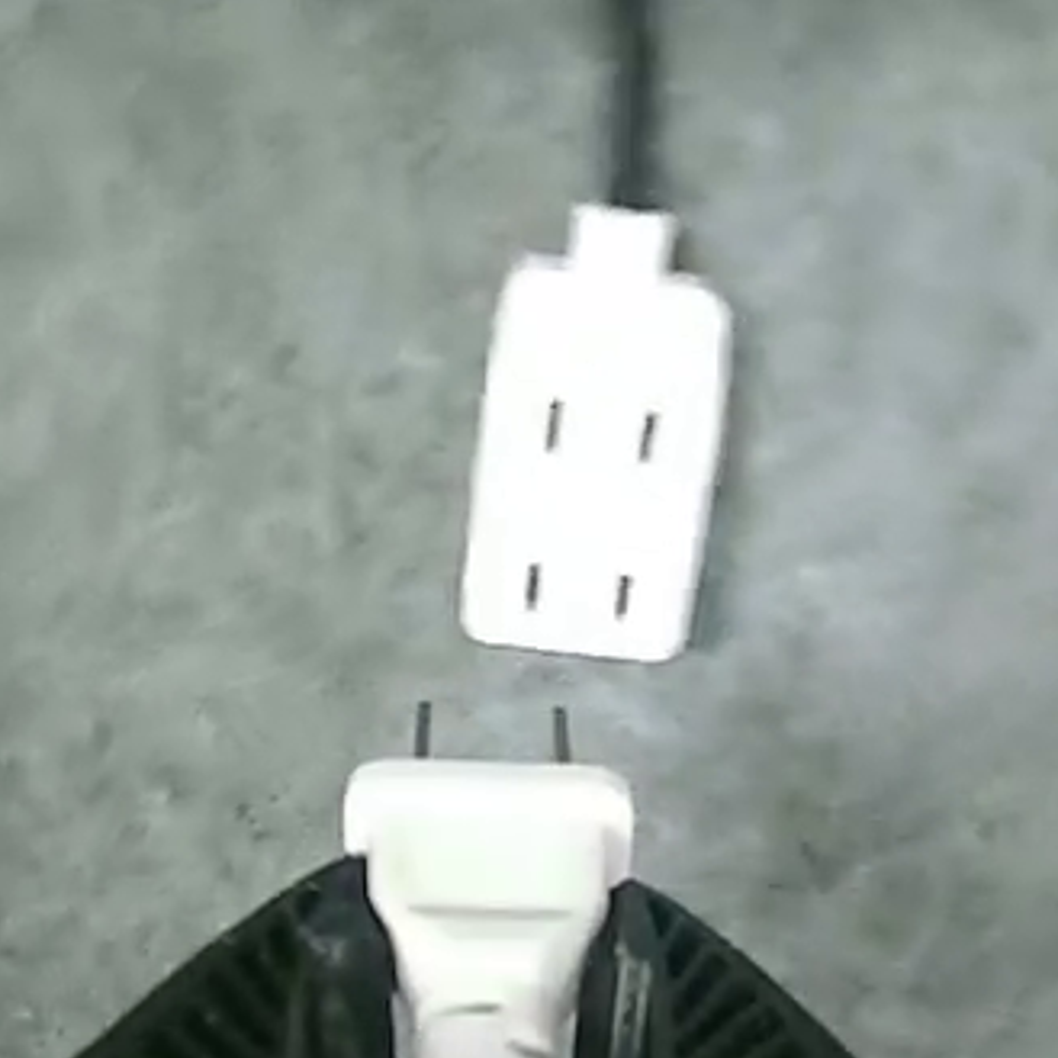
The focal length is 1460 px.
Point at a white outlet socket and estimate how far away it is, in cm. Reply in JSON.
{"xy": [599, 445], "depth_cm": 20.6}
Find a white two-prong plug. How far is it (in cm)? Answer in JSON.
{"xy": [480, 853], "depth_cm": 12.8}
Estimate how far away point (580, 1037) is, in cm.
12.6
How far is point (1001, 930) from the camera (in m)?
0.25
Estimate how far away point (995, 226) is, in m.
0.20
